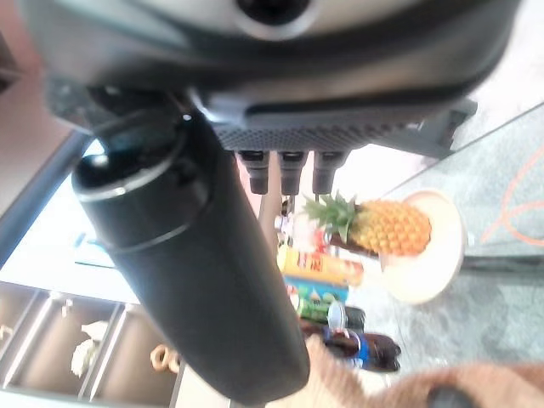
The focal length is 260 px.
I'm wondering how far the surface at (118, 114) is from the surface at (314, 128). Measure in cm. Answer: About 4.4 centimeters apart.
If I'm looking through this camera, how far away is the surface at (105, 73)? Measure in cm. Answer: 4.5 centimeters or so.
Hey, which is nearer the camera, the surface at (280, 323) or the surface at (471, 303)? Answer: Looks like the surface at (280, 323).
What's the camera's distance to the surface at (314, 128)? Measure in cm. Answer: Somewhere near 6.4 centimeters.
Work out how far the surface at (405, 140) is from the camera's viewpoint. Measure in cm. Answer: About 41.5 centimeters from the camera.
